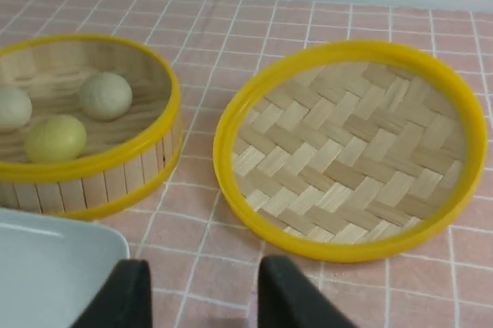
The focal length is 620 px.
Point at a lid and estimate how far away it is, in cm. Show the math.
Position in the image: (349, 140)
Edge pixels: (215, 168), (485, 134)
Apparent size = √((485 − 215)² + (168 − 134)²) = 272 px
Physical size ≈ 22.1 cm
Depth = focal length × physical size ÷ apparent size = 620 × 22.1 ÷ 272 = 50.4 cm
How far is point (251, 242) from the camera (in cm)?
51.1
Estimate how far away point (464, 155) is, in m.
0.49
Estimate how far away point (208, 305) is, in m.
0.47
